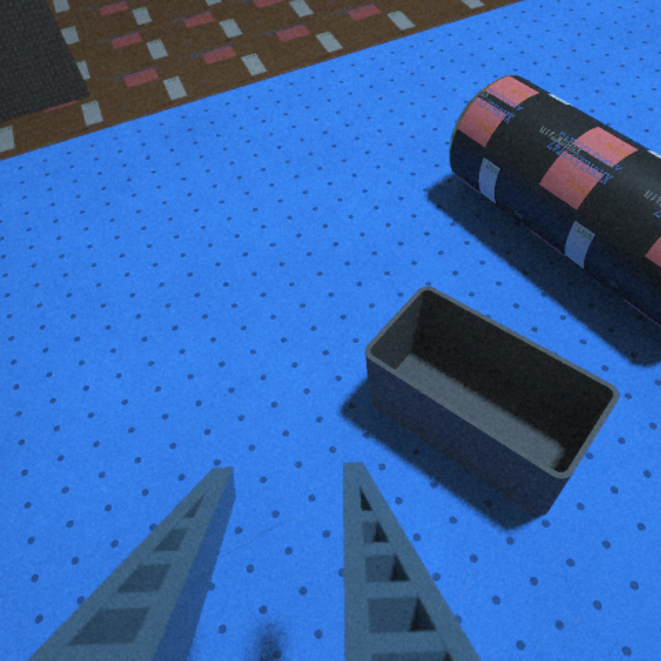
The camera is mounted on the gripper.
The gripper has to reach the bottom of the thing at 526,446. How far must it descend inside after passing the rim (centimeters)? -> 3.4 centimeters
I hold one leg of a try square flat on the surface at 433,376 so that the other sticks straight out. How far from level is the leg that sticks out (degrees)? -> 90°
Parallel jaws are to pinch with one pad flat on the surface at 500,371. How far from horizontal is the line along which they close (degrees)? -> 0°
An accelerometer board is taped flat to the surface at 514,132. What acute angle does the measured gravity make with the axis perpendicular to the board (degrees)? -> 37°
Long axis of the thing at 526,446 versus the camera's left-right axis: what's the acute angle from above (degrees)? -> 40°
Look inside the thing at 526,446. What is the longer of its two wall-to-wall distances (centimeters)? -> 7.4 centimeters
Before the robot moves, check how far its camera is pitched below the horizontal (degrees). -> 54°
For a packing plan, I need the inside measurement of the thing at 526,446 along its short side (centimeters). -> 3.6 centimeters
